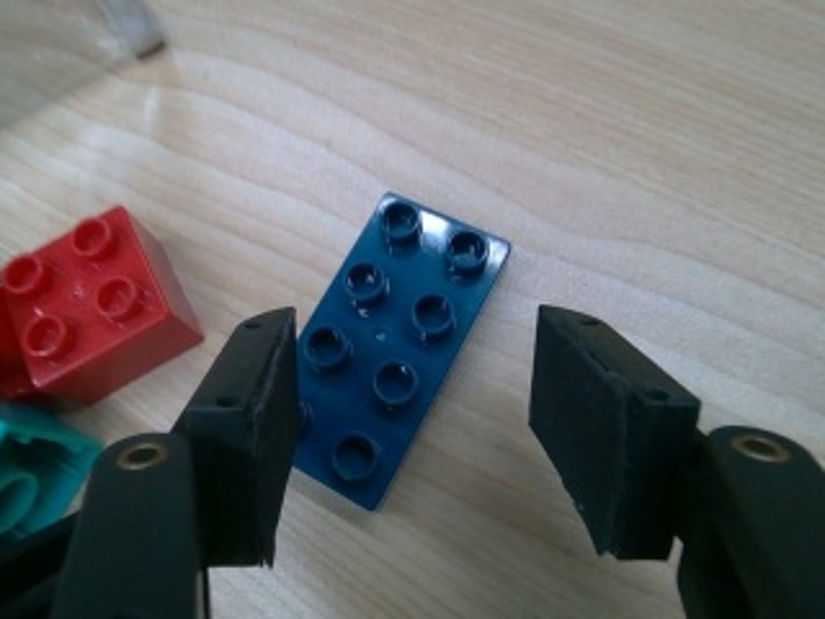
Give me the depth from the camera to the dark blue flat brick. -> 5 inches
